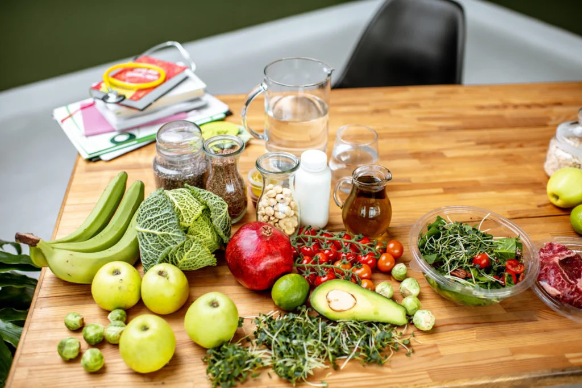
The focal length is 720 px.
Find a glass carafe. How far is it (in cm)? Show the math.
Location: (294, 104)
Opposite edges: (287, 151), (299, 57)
Size in the image = √((299 − 287)² + (151 − 57)²) = 95 px
True size ≈ 16.7 cm
Distance from the camera = focal length × true size ÷ size in the image = 720 × 16.7 ÷ 95 = 126.6 cm
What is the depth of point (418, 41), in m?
1.739
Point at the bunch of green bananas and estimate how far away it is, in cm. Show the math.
Location: (94, 236)
Opposite edges: (50, 268), (144, 195)
Size in the image = √((144 − 50)² + (268 − 195)²) = 119 px
True size ≈ 18.2 cm
Distance from the camera = focal length × true size ÷ size in the image = 720 × 18.2 ÷ 119 = 110.1 cm
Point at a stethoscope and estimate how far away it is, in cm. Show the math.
Location: (137, 65)
Opposite edges: (101, 99), (185, 50)
Size in the image = √((185 − 101)² + (99 − 50)²) = 97 px
True size ≈ 19.0 cm
Distance from the camera = focal length × true size ÷ size in the image = 720 × 19.0 ÷ 97 = 141.0 cm
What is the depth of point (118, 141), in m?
1.378
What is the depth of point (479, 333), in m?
1.022
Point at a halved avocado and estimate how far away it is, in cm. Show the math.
Location: (356, 303)
Opposite edges: (311, 293), (406, 315)
Size in the image = √((406 − 311)² + (315 − 293)²) = 98 px
True size ≈ 13.6 cm
Distance from the camera = focal length × true size ÷ size in the image = 720 × 13.6 ÷ 98 = 99.9 cm
